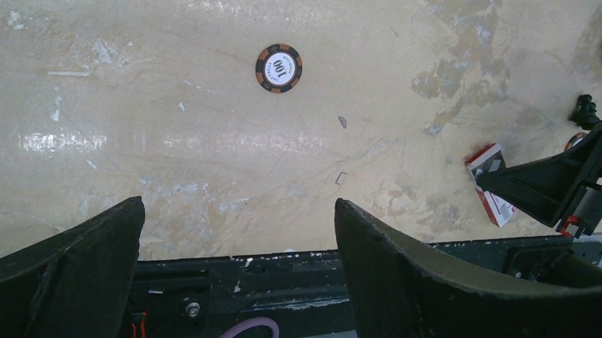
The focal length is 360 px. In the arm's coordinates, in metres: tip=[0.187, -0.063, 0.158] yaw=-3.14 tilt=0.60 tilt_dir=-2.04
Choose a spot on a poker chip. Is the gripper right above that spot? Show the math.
Poker chip: at (277, 66)
Spot straight below the gripper: (191, 121)
Offset right in the picture ≈ 0.071 m
Offset up in the picture ≈ 0.042 m
Picture right, in the arm's axes = (cos(yaw), sin(yaw)) = (cos(-3.14), sin(-3.14)) = (-1.000, -0.002)
Picture up, in the arm's axes = (-sin(yaw), cos(yaw)) = (0.002, -1.000)
Move = offset right × picture right + offset up × picture up = 0.071 × (-1.000, -0.002) + 0.042 × (0.002, -1.000) = (-0.071, -0.042) m
Target = tip + move = (0.187, -0.063) + (-0.071, -0.042) = (0.116, -0.105) m
Distance to move = √((-0.071)² + (-0.042)²) = 0.082 m
Lined up (within 0.02 m)? 0.082 ≥ 0.02, so no
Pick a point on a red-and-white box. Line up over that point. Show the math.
Red-and-white box: at (487, 162)
Spot straight below the gripper: (191, 121)
Offset right in the picture ≈ 0.330 m
Offset up in the picture ≈ -0.069 m
Picture right, in the arm's axes = (cos(yaw), sin(yaw)) = (cos(-3.14), sin(-3.14)) = (-1.000, -0.002)
Picture up, in the arm's axes = (-sin(yaw), cos(yaw)) = (0.002, -1.000)
Move = offset right × picture right + offset up × picture up = 0.330 × (-1.000, -0.002) + (-0.069) × (0.002, -1.000) = (-0.330, 0.068) m
Target = tip + move = (0.187, -0.063) + (-0.330, 0.068) = (-0.143, 0.005) m
Distance to move = √((-0.330)² + 0.068²) = 0.337 m
Lined up to begin with (within 0.02 m)? 0.337 ≥ 0.02, so no
